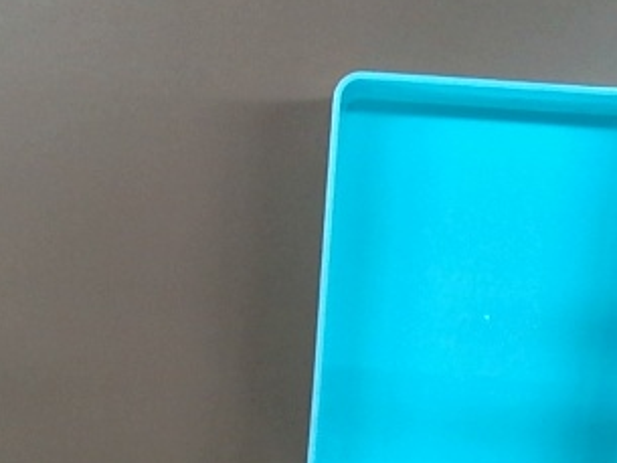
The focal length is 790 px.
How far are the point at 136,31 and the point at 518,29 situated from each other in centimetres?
25.6

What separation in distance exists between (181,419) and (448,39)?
0.328 m

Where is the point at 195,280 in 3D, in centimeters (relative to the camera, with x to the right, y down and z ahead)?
(-8.1, 3.5, 55.4)

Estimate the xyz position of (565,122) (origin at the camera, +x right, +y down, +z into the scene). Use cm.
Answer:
(17.3, -7.3, 53.7)

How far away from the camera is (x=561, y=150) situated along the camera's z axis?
0.542 metres

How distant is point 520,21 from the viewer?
0.530m

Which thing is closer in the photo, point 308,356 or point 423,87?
point 423,87

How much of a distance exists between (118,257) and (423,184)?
22.0 centimetres

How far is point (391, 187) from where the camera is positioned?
1.789 feet

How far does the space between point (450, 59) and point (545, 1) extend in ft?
0.237

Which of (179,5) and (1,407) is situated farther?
(1,407)

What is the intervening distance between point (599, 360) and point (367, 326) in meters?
0.170

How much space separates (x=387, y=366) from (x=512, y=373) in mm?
91

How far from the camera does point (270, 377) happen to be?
22.21 inches

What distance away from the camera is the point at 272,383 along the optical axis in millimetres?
565

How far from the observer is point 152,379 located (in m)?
0.565

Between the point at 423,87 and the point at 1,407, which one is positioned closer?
the point at 423,87

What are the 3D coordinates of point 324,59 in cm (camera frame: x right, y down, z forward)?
(1.0, -11.5, 53.4)

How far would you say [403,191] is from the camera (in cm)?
54.6

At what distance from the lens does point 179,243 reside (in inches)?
21.68

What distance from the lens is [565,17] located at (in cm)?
53.0

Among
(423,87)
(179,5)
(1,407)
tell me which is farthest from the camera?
(1,407)

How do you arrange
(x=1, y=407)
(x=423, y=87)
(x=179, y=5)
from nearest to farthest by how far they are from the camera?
(x=423, y=87), (x=179, y=5), (x=1, y=407)
